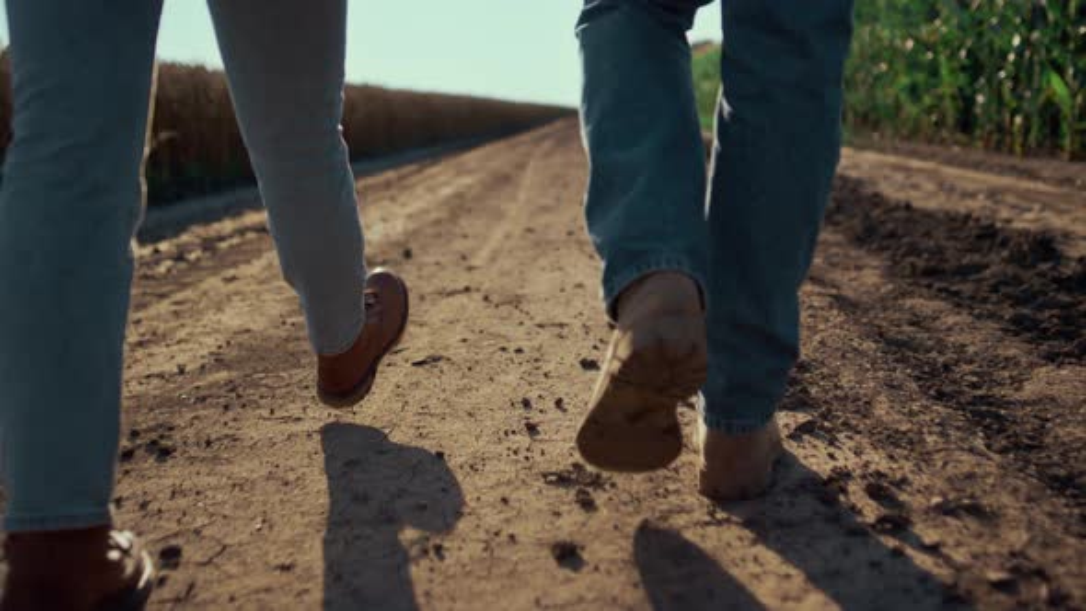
* **depth to the tan work boot located at <646, 376>:** 135 centimeters
* **the jeans cuff located at <646, 269> distance from viewpoint:** 138 centimeters
* **distance camera to point <2, 411>:** 128 centimeters
* **point <637, 151> observed depth:** 145 centimeters
